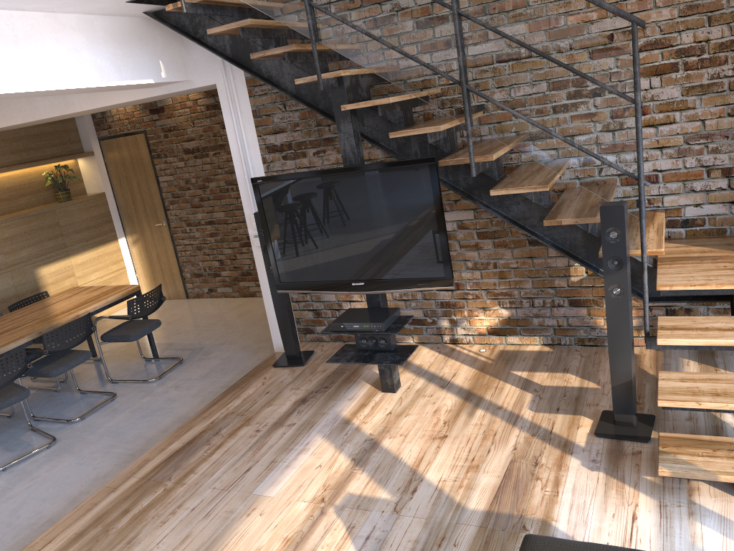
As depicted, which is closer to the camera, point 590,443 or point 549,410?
point 590,443

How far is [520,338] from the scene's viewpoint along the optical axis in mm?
4569

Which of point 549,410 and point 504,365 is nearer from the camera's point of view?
point 549,410

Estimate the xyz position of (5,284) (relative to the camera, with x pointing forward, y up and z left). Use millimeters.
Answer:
(6750, 9, 3840)

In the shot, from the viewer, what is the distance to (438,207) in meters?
3.48

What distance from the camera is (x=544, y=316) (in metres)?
4.44

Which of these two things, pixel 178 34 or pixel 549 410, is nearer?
pixel 549 410

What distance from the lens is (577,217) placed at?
3282 millimetres

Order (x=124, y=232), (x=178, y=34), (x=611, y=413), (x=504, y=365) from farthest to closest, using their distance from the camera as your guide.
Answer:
(x=124, y=232) → (x=178, y=34) → (x=504, y=365) → (x=611, y=413)

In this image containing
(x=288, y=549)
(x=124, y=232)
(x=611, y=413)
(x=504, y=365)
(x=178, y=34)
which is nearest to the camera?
(x=288, y=549)

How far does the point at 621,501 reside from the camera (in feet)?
9.20

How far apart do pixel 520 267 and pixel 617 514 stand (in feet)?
6.54

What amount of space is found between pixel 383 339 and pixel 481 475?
1.10m

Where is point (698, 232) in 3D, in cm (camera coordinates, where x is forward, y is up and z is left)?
(387, 32, -202)

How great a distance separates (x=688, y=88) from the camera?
3649 mm

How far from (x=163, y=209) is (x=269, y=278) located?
3613 millimetres

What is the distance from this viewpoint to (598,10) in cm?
370

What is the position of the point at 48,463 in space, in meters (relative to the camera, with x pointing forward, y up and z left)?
(4.46, -1.25, 2.24)

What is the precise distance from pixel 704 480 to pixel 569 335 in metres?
1.78

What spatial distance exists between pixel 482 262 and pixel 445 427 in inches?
52.7

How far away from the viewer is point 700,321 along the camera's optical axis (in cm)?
315

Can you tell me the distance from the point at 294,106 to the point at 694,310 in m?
3.08

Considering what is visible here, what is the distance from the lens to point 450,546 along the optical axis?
8.90 feet
